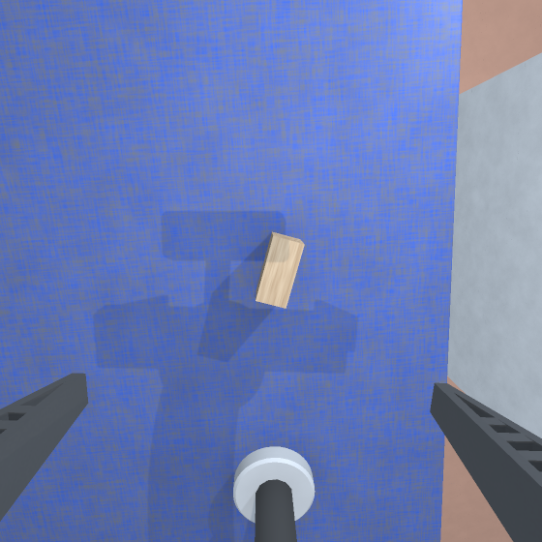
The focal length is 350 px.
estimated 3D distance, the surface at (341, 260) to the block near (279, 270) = 7.3 cm
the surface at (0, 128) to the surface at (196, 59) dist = 18.7 cm
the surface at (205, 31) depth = 30.0 cm
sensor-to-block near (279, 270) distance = 31.0 cm
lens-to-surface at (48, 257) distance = 33.7 cm
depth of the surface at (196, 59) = 30.4 cm
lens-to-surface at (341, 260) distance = 34.6 cm
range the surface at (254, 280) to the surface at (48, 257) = 20.0 cm
